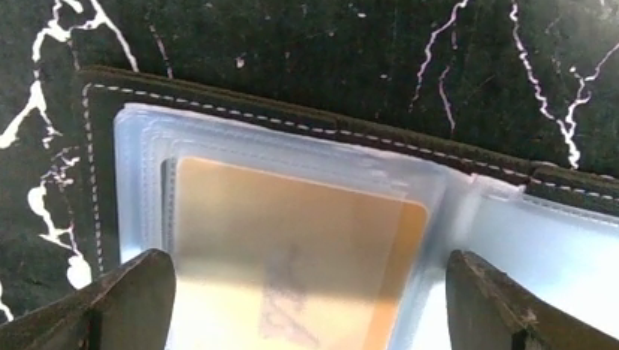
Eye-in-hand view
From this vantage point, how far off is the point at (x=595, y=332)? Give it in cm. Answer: It's roughly 9.2 centimeters from the lens.
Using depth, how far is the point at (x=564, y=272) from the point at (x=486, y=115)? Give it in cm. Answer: Roughly 4.3 centimeters in a straight line.
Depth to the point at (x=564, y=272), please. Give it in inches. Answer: That's 5.7 inches.
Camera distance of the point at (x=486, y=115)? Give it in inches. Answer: Roughly 5.3 inches from the viewpoint.
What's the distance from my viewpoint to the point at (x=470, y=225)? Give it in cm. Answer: Maybe 14.4 centimeters.
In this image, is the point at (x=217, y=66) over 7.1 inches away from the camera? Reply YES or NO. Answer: NO.
